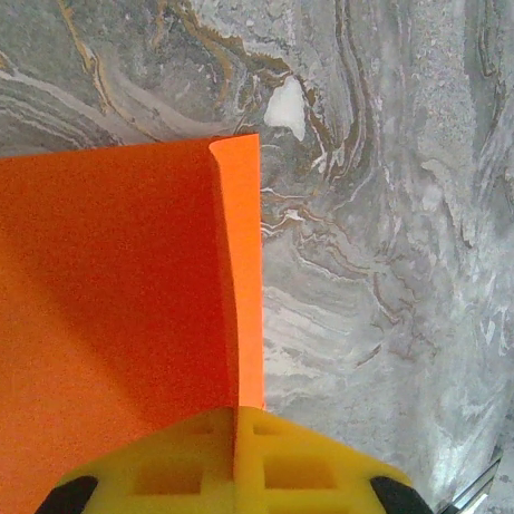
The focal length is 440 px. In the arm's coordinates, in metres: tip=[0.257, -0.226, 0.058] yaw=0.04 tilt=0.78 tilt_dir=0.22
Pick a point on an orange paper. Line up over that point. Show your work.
Orange paper: pixel (89, 279)
Going straight down, the gripper lands at: (124, 359)
Error right in the image ≈ -0.007 m
Error up in the image ≈ 0.026 m
Image right, in the arm's axes = (cos(yaw), sin(yaw)) = (cos(0.04), sin(0.04)) = (0.999, 0.040)
Image up, in the arm's axes = (-sin(yaw), cos(yaw)) = (-0.040, 0.999)
Move = error right × image right + error up × image up = -0.007 × (0.999, 0.040) + 0.026 × (-0.040, 0.999) = (-0.008, 0.026) m
New position = tip + move = (0.257, -0.226) + (-0.008, 0.026) = (0.249, -0.200) m
Distance to move = √((-0.008)² + 0.026²) = 0.027 m
Lined up already (within 0.02 m)? 0.027 ≥ 0.02, so no
